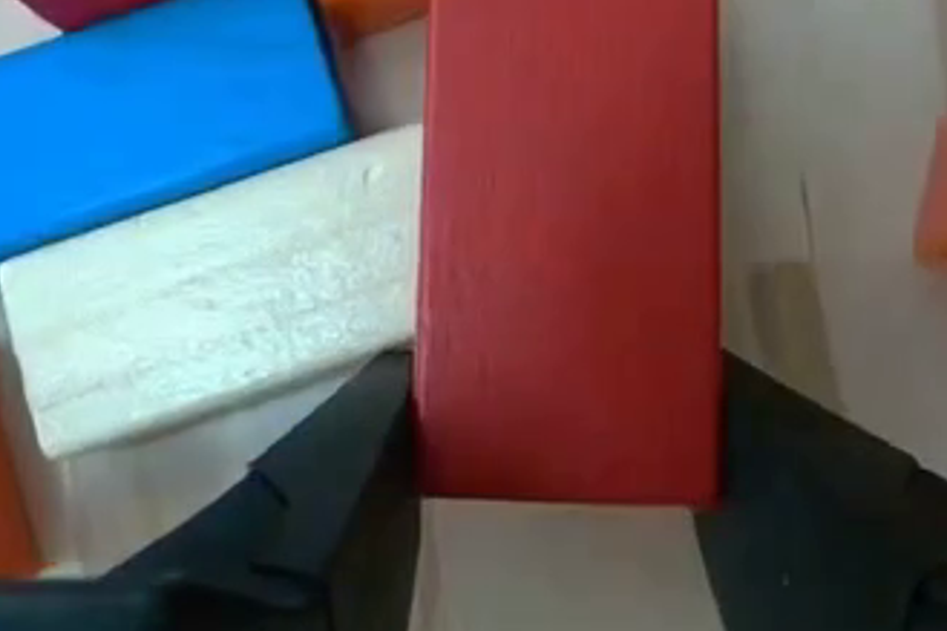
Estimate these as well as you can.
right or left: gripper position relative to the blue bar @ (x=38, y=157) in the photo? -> right
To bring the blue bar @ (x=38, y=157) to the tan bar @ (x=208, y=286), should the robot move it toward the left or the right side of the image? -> right
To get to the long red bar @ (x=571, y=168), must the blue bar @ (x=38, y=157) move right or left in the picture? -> right
